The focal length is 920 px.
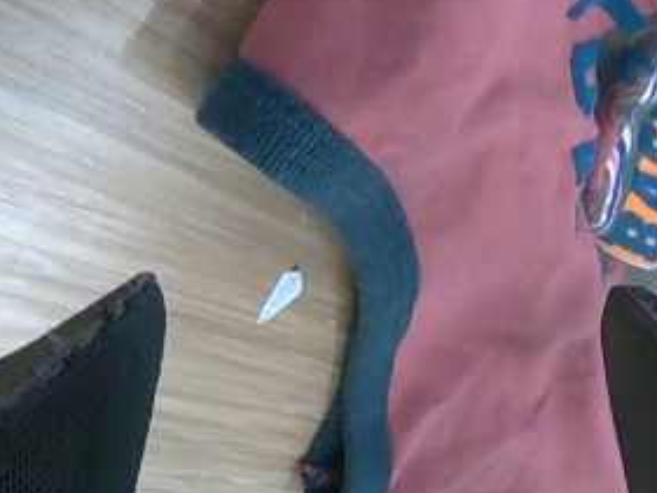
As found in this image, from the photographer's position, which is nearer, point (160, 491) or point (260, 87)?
point (260, 87)

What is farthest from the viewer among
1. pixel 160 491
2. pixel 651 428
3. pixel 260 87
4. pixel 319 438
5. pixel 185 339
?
pixel 319 438

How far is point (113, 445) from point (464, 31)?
107 mm

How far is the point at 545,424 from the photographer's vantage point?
1.183ft

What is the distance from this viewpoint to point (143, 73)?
0.622ft

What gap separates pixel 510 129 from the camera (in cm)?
21.7

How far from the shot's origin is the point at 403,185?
0.206 meters

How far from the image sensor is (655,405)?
0.377 feet

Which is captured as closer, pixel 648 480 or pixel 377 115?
pixel 648 480

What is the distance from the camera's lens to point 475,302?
27.1 centimetres

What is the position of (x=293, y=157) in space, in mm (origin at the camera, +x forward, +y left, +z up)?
(186, 7, 18)

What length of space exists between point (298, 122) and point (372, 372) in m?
0.105

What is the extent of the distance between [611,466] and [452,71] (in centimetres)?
28.3

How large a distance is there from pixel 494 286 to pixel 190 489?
101mm

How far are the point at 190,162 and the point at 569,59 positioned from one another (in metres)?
0.099

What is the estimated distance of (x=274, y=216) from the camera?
0.752ft

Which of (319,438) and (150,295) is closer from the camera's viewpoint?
(150,295)

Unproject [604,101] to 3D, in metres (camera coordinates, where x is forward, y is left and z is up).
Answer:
(0.251, -0.078, 0.041)

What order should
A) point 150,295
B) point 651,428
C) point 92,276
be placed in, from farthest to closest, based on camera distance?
point 92,276 > point 150,295 > point 651,428

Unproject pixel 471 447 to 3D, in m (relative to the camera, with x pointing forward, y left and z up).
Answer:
(0.328, -0.051, -0.071)

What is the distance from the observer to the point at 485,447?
1.102 ft

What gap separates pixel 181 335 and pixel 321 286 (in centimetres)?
4.1

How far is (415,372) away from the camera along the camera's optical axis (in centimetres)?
28.3
